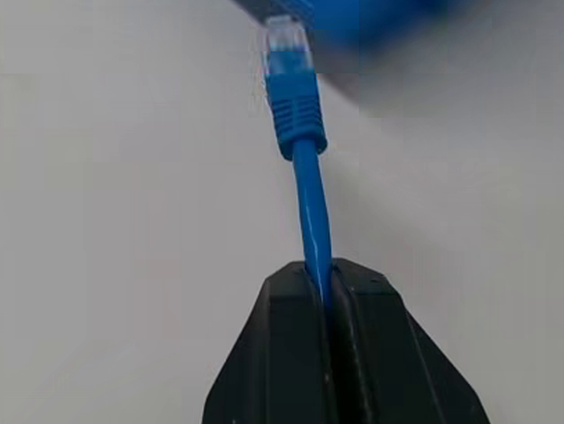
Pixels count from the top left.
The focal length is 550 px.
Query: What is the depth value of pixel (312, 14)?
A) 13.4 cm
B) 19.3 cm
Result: B)
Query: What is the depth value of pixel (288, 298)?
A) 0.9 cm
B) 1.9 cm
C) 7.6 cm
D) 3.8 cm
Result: C)
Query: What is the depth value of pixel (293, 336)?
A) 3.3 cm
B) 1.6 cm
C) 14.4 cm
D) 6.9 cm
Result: D)
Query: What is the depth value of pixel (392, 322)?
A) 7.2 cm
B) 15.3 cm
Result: A)
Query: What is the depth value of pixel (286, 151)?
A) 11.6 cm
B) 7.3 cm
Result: A)
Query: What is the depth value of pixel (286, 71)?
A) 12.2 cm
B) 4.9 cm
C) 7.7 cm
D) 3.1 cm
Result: A)
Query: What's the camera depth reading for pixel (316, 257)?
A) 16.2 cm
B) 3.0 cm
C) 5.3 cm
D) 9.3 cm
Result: D)
